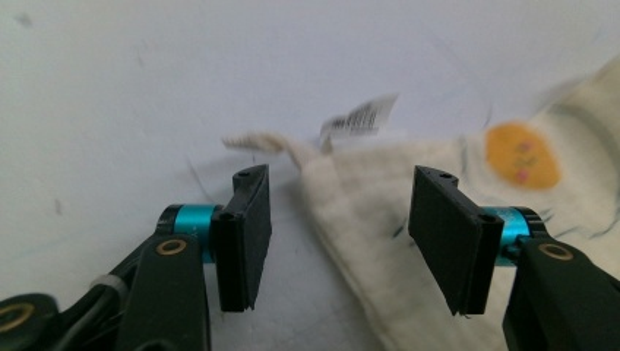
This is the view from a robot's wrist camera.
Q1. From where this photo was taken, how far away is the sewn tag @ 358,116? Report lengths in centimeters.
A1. about 14.1cm

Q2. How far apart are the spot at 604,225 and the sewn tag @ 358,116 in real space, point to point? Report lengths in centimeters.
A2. about 10.9cm

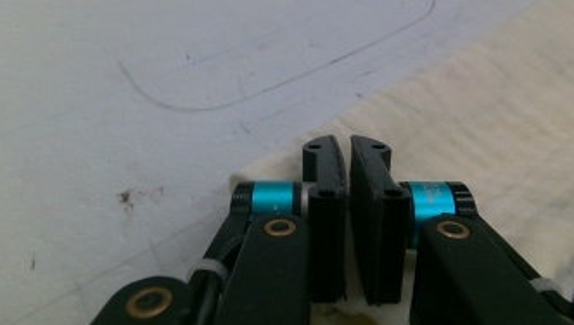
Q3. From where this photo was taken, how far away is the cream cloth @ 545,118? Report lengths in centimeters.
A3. about 13.9cm

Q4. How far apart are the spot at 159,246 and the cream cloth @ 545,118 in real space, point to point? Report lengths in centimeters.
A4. about 14.5cm

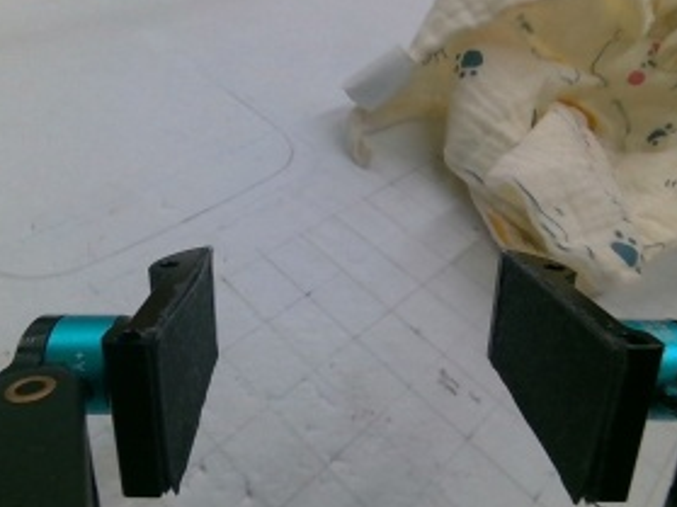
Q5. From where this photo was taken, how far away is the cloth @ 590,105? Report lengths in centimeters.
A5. about 26.0cm

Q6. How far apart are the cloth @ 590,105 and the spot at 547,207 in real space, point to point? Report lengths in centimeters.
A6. about 8.7cm

